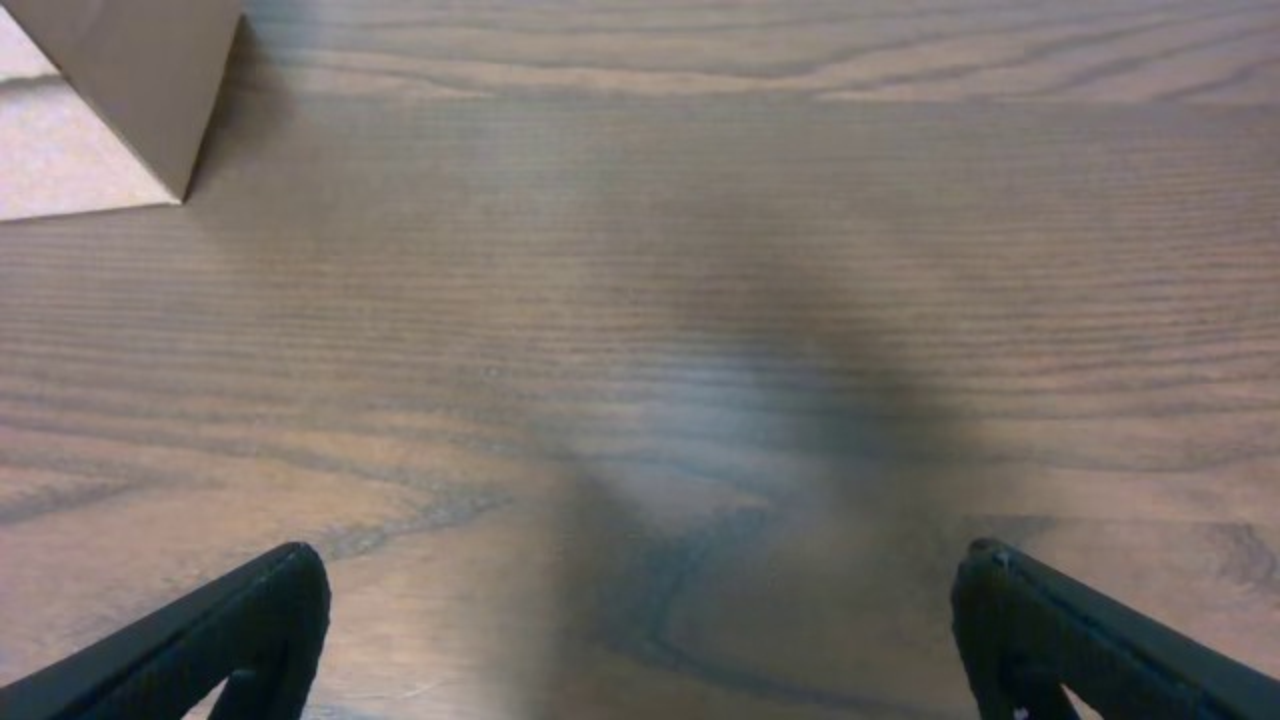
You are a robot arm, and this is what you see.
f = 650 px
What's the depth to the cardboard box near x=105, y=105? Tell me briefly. About 21.8 cm from the camera.
